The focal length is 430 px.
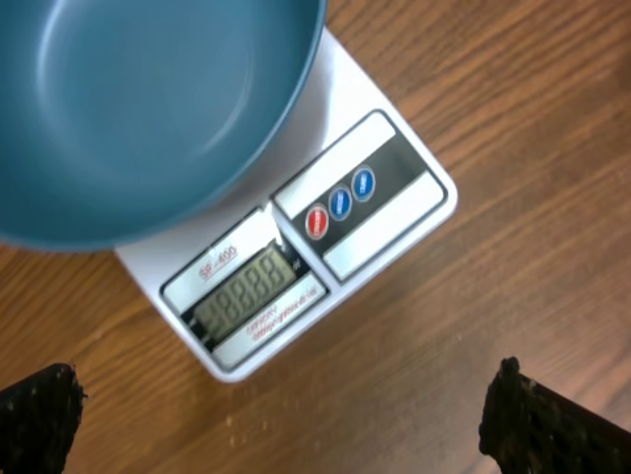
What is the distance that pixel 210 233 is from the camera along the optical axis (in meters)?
0.207

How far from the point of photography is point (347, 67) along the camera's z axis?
20.3 centimetres

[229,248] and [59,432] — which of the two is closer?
[59,432]

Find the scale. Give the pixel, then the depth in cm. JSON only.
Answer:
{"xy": [359, 198], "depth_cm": 20.6}

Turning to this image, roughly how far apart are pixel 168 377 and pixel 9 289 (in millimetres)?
109

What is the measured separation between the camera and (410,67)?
224mm

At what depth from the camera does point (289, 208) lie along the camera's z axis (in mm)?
206

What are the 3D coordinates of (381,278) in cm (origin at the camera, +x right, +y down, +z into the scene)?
(3.4, 2.1, 22.3)

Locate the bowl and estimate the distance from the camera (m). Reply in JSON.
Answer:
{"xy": [91, 107], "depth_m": 0.196}

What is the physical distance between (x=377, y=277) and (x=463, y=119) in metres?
0.091

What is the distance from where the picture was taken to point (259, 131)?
176 mm

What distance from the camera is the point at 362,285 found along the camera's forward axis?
210mm

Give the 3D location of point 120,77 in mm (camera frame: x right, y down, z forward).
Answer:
(-93, -76, 197)

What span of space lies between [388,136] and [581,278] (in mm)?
118

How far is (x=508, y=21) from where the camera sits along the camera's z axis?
0.726 ft

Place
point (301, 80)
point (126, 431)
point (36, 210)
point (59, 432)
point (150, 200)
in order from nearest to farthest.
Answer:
1. point (59, 432)
2. point (301, 80)
3. point (36, 210)
4. point (150, 200)
5. point (126, 431)

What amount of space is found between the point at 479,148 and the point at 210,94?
13.5cm

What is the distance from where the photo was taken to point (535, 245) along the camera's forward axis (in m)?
0.218

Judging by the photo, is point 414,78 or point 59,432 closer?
point 59,432
